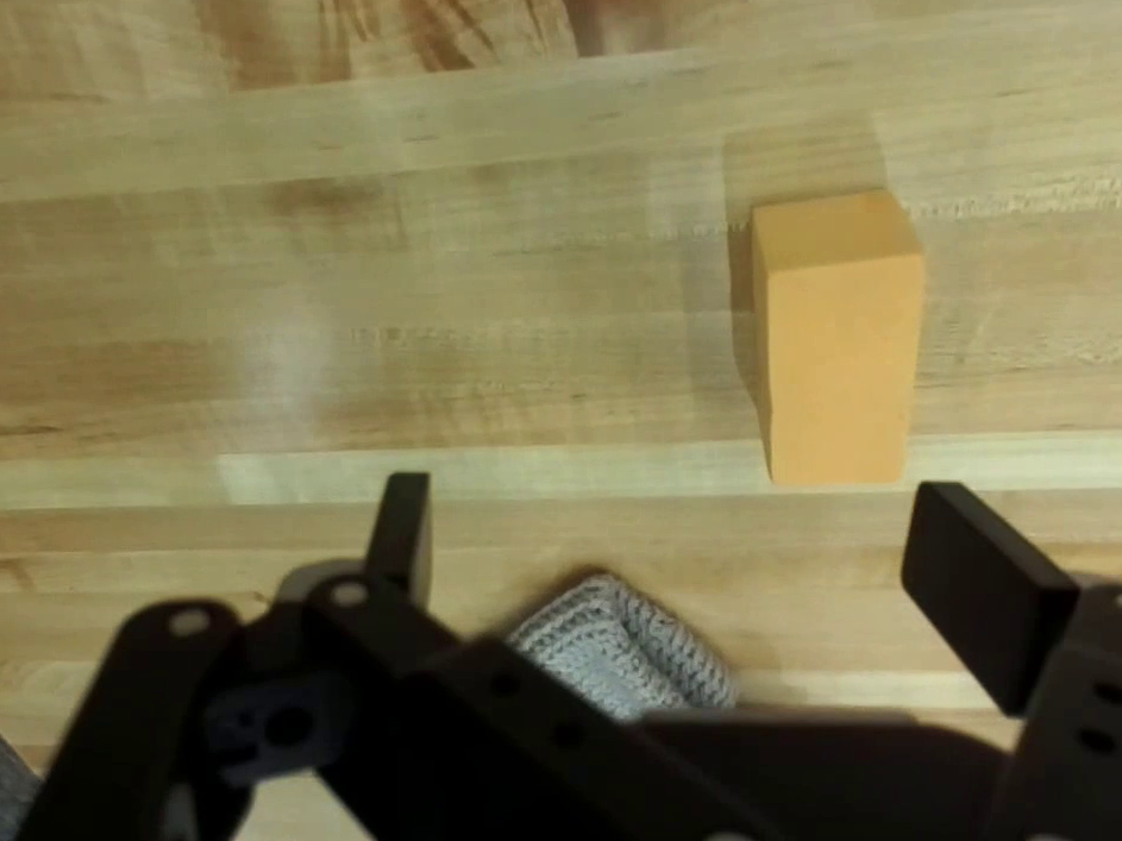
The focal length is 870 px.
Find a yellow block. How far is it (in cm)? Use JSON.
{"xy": [837, 244], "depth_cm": 21.7}
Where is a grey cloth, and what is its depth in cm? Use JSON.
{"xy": [625, 654], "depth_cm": 31.9}
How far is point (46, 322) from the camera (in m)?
0.29
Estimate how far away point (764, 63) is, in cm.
21.9
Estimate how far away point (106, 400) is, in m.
0.31
